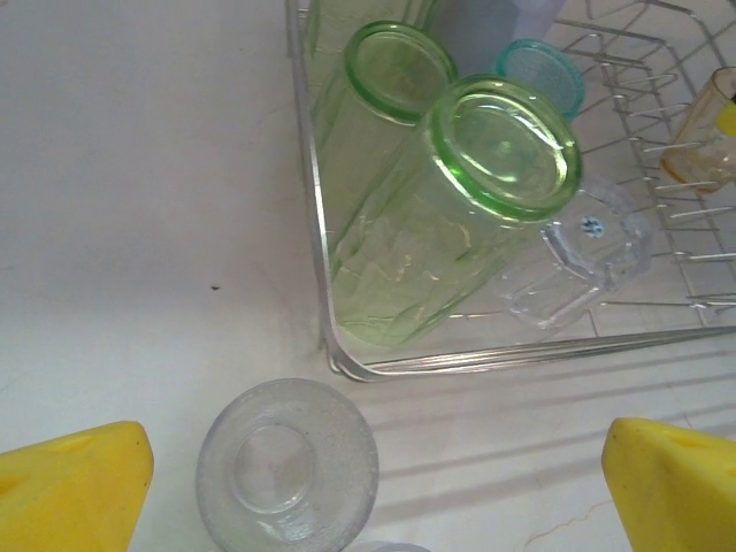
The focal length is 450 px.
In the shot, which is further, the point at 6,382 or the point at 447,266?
the point at 6,382

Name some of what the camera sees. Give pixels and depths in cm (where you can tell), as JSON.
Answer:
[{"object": "clear tumbler", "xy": [569, 270]}, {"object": "dish rack", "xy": [319, 219], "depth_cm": 19.5}]

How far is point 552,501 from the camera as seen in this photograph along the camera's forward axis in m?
0.290

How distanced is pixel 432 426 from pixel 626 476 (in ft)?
0.676

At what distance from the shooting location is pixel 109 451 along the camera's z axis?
8.1 cm

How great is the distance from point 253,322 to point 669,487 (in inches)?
9.19

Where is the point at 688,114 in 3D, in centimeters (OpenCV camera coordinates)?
(26.5, -13.3, 37.1)

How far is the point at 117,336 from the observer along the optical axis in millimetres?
250

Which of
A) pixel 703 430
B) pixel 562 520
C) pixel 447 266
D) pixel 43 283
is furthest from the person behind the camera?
pixel 703 430

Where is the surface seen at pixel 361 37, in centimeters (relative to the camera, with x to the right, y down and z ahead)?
(-0.3, -11.8, 22.4)

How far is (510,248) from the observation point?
0.172 metres

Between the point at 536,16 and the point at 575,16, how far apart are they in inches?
11.33

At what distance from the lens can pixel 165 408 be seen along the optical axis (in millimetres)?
244

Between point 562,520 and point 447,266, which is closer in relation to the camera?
point 447,266

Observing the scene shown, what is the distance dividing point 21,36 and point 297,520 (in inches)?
13.65

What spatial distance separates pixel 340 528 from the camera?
7.42 inches

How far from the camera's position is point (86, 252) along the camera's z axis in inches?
10.25

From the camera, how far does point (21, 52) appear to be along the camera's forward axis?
29.1 cm
